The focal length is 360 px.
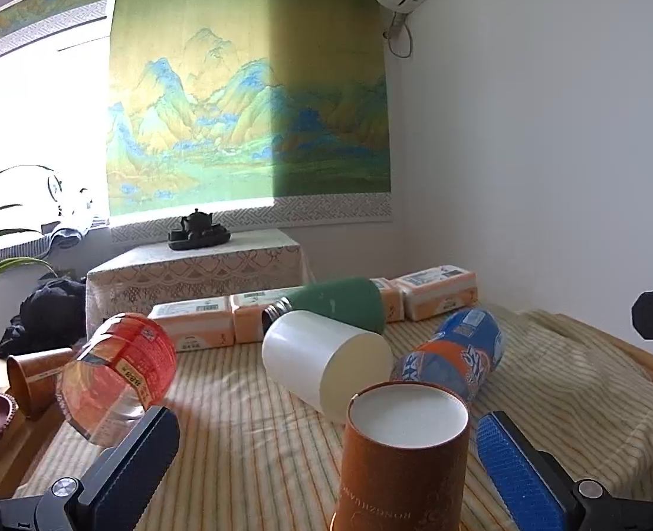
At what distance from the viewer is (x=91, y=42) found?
1.872 metres

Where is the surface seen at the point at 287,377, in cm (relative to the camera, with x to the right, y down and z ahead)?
(-3.1, 8.8, 27.6)

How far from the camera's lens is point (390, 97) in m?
1.803

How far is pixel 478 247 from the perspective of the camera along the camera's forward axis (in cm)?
137.2

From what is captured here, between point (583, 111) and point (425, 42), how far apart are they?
3.278ft

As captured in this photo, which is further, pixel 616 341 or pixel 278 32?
pixel 278 32

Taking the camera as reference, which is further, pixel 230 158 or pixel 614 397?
pixel 230 158

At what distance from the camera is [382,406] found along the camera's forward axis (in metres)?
0.147

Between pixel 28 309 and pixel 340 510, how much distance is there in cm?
149.1

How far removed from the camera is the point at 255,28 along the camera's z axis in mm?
1558

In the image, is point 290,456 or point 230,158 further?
point 230,158

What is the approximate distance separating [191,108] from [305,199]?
2.453ft

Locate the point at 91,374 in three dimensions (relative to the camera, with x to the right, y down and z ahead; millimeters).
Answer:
(-171, 74, 214)

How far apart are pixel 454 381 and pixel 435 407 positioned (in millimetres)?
93

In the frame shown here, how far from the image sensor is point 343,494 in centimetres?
14.0

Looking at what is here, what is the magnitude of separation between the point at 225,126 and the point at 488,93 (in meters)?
1.188

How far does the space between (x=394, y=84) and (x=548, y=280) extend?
4.379 ft

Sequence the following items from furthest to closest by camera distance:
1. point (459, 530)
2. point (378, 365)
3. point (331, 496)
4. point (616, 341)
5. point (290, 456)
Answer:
1. point (616, 341)
2. point (378, 365)
3. point (290, 456)
4. point (331, 496)
5. point (459, 530)

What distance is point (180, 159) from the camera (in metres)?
1.613

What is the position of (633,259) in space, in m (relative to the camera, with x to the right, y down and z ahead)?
(0.778, -0.040, 0.680)

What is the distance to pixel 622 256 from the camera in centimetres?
71.6

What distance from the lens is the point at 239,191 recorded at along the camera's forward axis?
1716 mm

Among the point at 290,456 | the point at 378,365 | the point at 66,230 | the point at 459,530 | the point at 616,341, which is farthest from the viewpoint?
the point at 66,230
